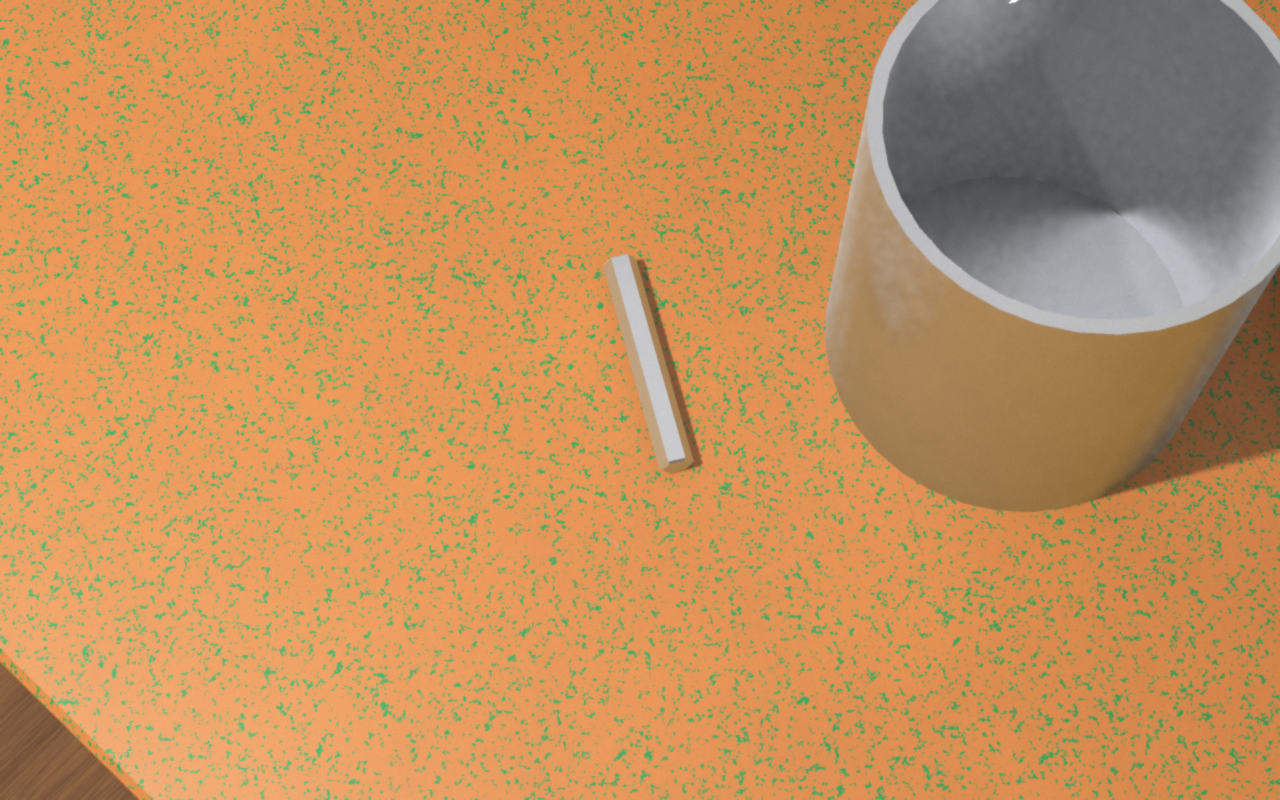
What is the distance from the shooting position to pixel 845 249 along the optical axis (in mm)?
460

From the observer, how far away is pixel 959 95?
0.48 metres

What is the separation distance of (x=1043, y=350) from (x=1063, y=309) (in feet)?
0.32

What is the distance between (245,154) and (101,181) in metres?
0.04

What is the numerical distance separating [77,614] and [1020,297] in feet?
0.75

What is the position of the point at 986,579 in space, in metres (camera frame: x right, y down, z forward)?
(0.078, 0.040, 0.484)

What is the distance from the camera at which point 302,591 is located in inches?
18.97

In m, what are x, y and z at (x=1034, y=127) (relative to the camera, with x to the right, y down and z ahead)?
(0.091, -0.063, 0.497)

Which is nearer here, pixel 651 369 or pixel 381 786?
pixel 381 786

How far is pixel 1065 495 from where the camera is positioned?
0.48 meters

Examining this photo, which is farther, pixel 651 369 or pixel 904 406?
pixel 651 369

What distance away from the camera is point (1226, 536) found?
48.8 cm

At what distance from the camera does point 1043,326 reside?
402 mm

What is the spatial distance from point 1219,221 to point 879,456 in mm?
92

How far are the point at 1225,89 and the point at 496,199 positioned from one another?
0.568 ft

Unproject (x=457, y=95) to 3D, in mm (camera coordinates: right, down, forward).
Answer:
(-45, -75, 532)

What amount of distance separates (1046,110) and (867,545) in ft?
0.35

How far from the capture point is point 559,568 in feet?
1.59

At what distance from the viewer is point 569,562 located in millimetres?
485

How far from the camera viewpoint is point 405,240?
1.694 feet
